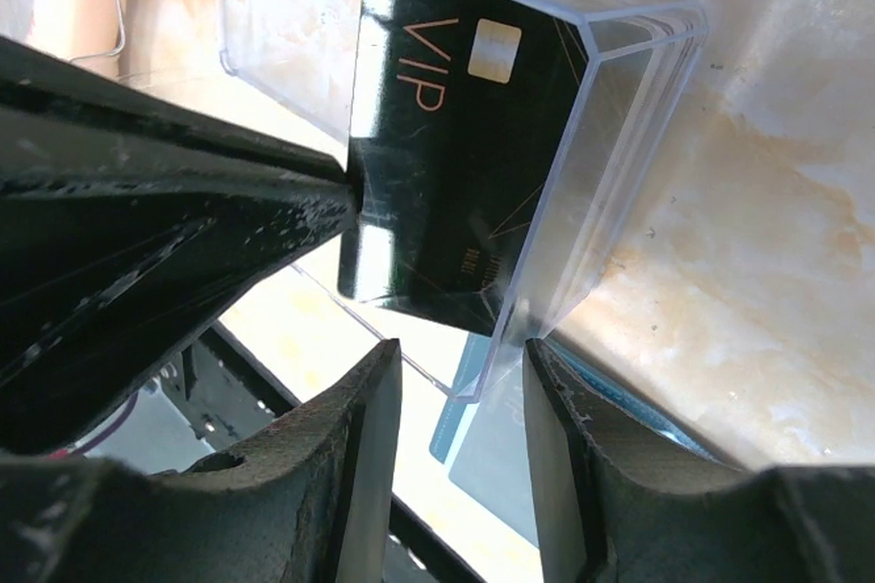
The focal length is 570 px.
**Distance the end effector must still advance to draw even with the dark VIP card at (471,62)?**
2.2 centimetres

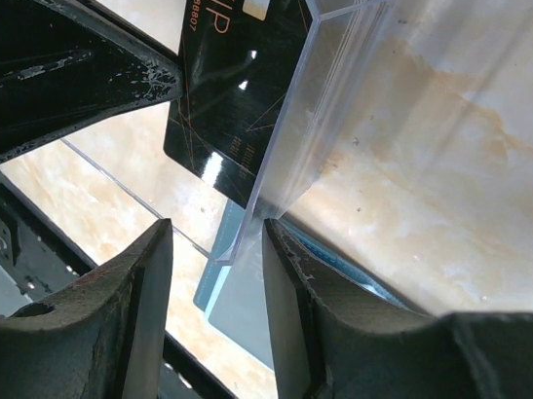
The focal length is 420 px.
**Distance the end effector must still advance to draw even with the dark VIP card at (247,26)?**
3.4 centimetres

